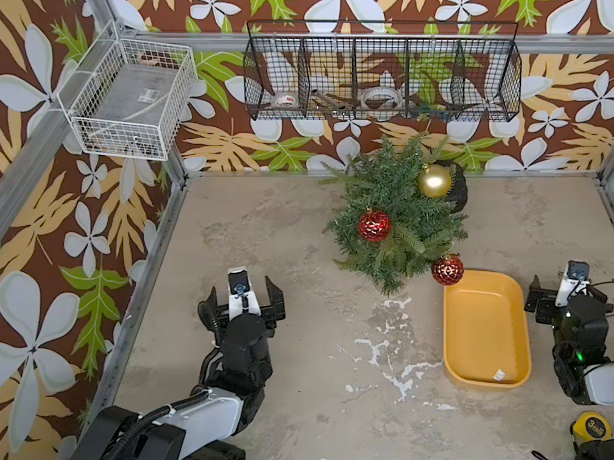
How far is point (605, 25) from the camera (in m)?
0.941
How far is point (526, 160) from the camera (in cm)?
124.3
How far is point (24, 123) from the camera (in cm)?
70.2
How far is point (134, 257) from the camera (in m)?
1.043
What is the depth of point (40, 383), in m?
0.738
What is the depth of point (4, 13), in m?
0.663
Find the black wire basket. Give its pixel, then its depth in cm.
(471, 70), 99.1 cm
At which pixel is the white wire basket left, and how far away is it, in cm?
(128, 98), 87.0 cm
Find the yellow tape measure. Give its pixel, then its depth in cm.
(589, 425), 80.3 cm
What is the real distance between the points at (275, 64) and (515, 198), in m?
0.688
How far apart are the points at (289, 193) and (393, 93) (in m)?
0.392
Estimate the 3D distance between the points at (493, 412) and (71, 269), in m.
0.826
